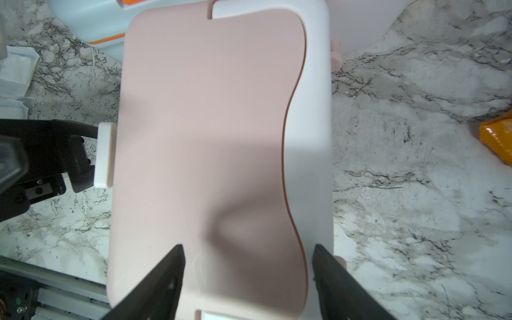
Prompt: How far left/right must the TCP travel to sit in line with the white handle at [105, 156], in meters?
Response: Left 0.111 m.

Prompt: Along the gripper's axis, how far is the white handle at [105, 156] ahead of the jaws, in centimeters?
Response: 5.9 cm.

